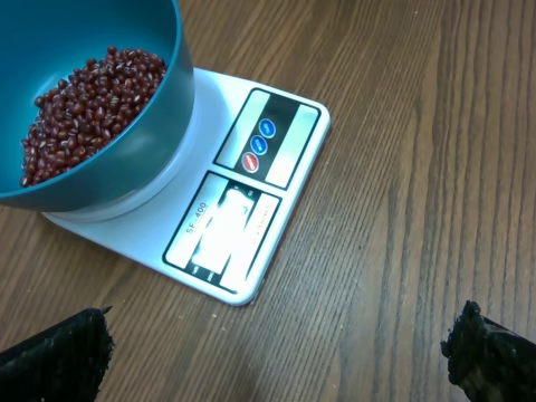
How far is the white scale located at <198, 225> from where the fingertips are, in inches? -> 6.0 inches
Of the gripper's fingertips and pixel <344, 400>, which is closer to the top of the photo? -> the gripper's fingertips
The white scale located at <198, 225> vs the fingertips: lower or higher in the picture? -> higher
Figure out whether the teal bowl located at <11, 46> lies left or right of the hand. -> left
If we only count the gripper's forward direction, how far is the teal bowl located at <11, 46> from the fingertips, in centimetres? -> 20.1 centimetres
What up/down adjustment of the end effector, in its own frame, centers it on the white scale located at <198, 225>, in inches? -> down by 1.8 inches
